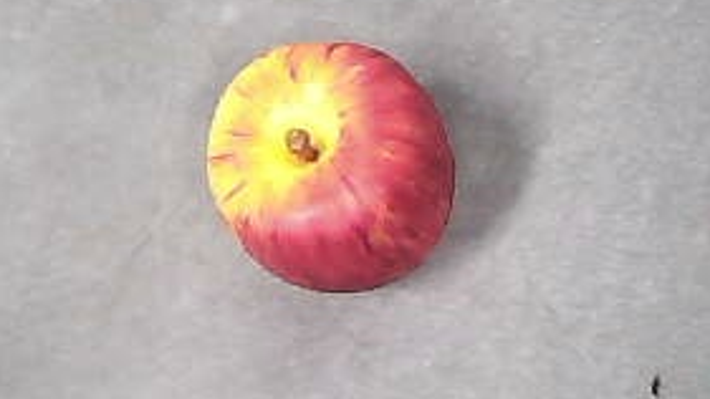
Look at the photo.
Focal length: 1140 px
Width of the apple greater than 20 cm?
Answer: no
